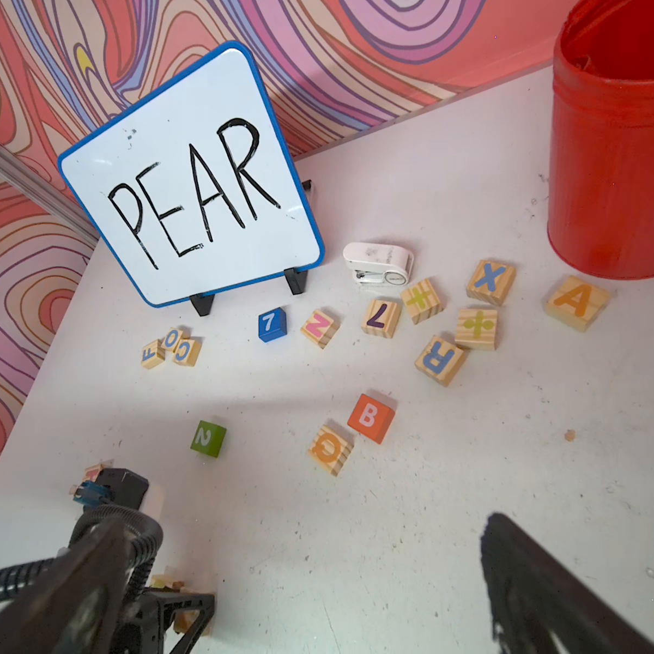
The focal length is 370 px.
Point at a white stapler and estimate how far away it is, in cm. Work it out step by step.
Pixel: (382, 264)
Edge pixels: (346, 264), (411, 271)
Apparent size = sqrt((411 - 346)**2 + (271 - 264)**2) = 65 px
Physical size ~ 6.6 cm
Depth = focal length * physical size / apparent size = 370 * 6.6 / 65 = 37.6 cm
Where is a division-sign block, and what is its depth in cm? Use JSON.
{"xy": [320, 328], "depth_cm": 39.2}
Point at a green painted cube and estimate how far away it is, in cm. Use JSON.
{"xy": [207, 441], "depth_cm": 39.6}
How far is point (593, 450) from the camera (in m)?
0.250
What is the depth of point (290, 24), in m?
0.450
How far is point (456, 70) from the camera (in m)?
0.457
